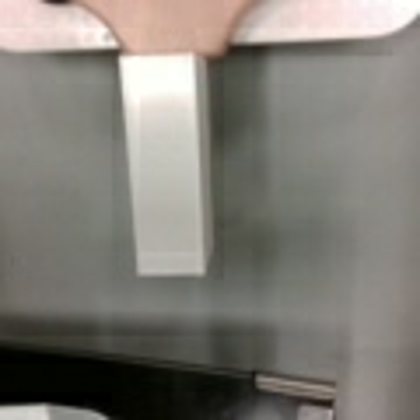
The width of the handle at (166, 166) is 2.0 centimetres.
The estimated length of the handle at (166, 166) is 5.8 centimetres.
